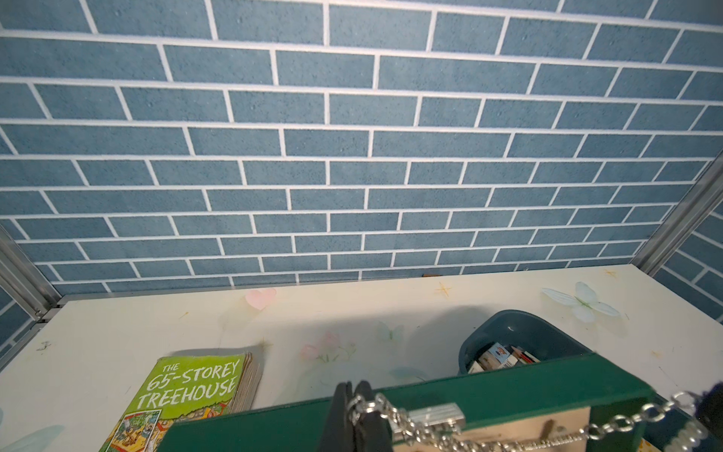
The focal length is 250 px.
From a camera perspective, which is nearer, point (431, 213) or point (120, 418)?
point (120, 418)

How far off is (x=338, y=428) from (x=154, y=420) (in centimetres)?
31.7

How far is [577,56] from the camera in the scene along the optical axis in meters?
0.340

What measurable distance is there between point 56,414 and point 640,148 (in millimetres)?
908

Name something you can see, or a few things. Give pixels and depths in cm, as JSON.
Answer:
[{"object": "green book", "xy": [187, 387], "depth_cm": 29.5}]

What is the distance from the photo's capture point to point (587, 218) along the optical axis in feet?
1.632

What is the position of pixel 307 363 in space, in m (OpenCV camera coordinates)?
(-0.063, 0.156, 0.350)

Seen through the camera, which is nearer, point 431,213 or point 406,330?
point 406,330

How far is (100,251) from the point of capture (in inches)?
15.18

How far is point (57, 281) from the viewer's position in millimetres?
402

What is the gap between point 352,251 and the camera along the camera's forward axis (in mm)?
464

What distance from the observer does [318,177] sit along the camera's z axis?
14.78 inches

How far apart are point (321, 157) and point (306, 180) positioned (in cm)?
3.9

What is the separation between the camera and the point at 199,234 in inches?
15.42

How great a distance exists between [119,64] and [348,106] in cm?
25.1

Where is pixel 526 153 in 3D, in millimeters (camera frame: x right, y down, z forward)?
(283, -135, 411)

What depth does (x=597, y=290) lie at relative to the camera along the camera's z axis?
1.598 feet
